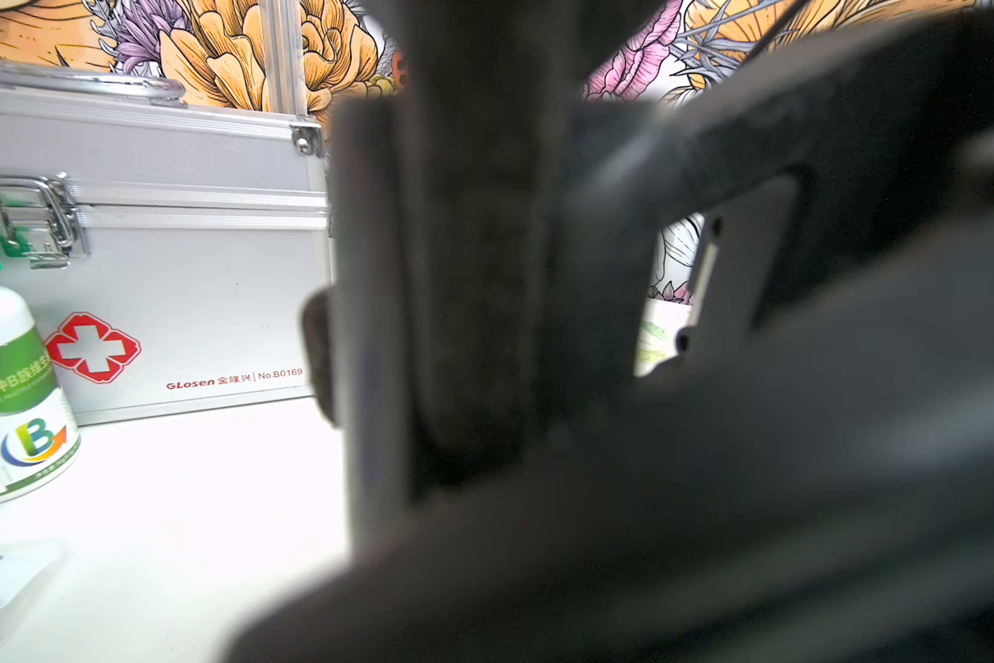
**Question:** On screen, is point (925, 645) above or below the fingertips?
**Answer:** Below.

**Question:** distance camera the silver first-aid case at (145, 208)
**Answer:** About 19.7 centimeters.

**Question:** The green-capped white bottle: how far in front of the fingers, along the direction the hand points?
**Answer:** About 7.7 centimeters.

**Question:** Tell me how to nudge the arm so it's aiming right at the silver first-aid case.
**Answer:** 16.9 centimeters left / 5.3 centimeters up.

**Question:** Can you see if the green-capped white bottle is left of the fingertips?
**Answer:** Yep.

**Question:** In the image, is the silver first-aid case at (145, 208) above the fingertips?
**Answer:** Yep.

